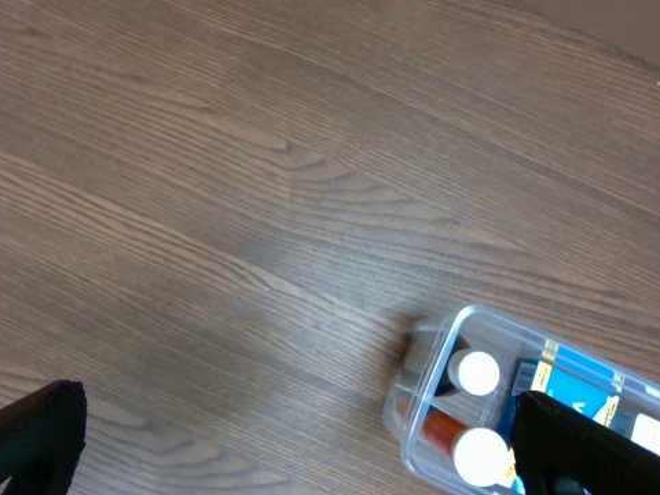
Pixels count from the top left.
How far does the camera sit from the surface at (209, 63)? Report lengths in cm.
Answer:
43.0 cm
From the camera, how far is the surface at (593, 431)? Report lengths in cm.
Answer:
7.7 cm
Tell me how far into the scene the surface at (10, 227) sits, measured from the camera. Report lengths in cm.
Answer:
37.7 cm
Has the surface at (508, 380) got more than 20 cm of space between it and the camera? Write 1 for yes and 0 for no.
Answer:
1
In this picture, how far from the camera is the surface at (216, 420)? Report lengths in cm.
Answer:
38.7 cm
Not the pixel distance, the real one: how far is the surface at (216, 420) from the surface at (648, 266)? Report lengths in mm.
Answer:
459 mm
